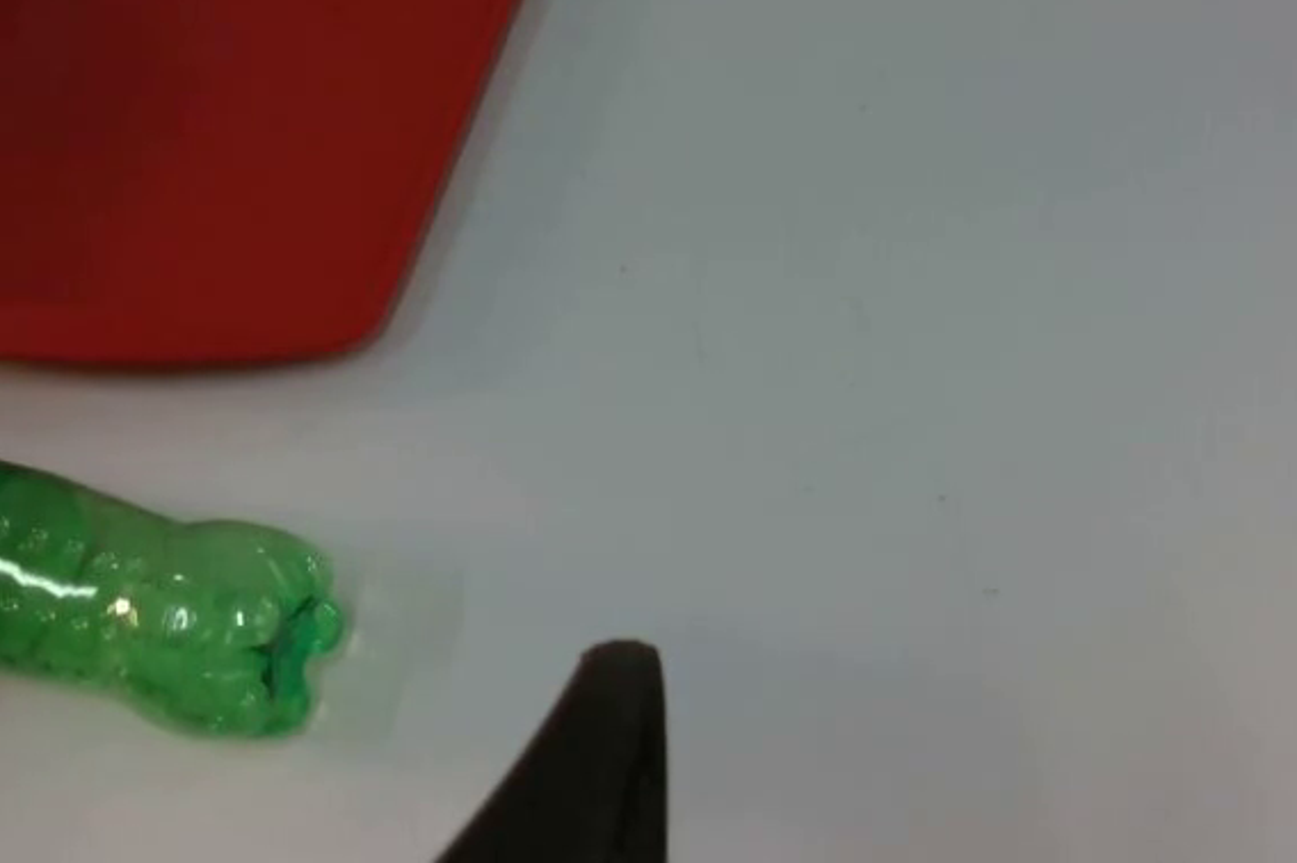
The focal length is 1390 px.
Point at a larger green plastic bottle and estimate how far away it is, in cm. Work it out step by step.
Location: (202, 622)
Endpoints: (131, 697), (175, 520)
Size in the image = sqrt((175 - 131)^2 + (697 - 520)^2) = 182 px
Real size ≈ 5.1 cm
Distance = focal length * real size / size in the image = 1390 * 5.1 / 182 = 39.0 cm
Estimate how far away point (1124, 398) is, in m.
0.48
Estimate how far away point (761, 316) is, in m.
0.51
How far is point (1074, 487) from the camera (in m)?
0.46
